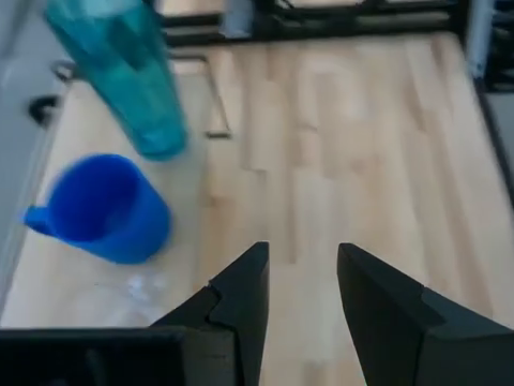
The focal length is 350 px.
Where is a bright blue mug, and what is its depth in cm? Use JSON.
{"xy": [104, 213], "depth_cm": 35.2}
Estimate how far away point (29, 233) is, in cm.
38.2
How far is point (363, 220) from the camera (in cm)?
51.9
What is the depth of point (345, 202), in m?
0.532
